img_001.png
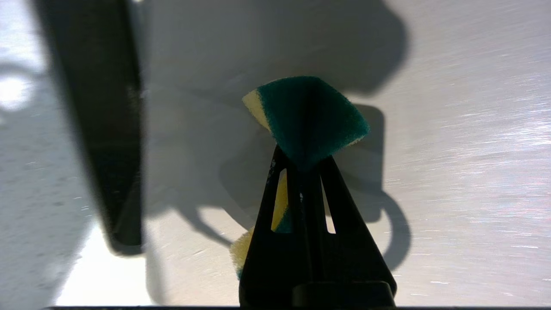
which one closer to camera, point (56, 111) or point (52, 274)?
Point (56, 111).
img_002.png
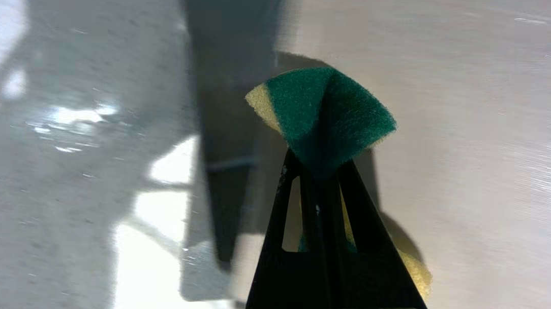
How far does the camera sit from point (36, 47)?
Around 7.8in.
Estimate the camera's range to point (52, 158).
Around 8.5in.
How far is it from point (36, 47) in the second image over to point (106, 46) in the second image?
Around 1.4in.
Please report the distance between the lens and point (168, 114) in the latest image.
Around 9.1in.
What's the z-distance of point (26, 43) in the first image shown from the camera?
Around 6.4in.
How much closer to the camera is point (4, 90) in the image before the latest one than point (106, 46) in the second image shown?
1.7in.
